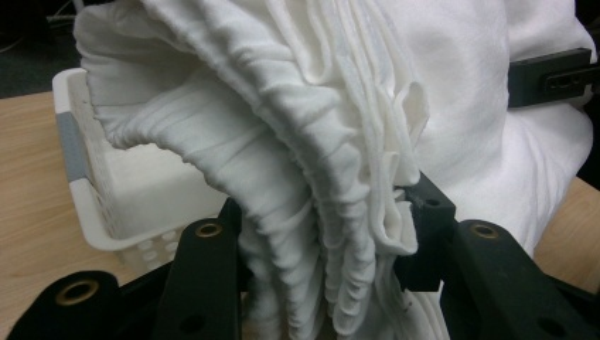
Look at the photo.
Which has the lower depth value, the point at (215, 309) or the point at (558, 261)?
the point at (215, 309)

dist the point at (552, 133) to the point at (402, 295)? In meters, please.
0.153 m

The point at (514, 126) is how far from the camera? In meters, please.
0.154 m

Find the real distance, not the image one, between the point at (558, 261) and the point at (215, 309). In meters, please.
0.388 m

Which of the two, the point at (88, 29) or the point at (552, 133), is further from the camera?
the point at (552, 133)

